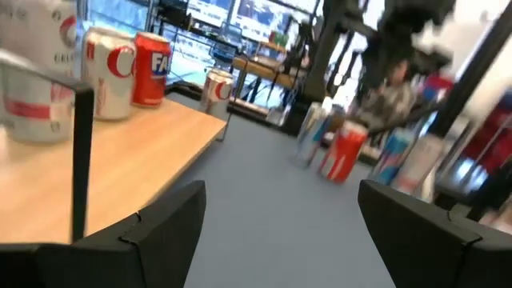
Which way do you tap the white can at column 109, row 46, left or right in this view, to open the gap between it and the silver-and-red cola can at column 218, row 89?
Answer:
left
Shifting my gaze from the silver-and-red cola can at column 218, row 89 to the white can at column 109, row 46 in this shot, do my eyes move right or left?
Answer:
left
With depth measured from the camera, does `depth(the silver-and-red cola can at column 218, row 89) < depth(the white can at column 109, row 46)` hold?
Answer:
no
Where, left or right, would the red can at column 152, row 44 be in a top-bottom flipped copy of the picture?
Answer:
left
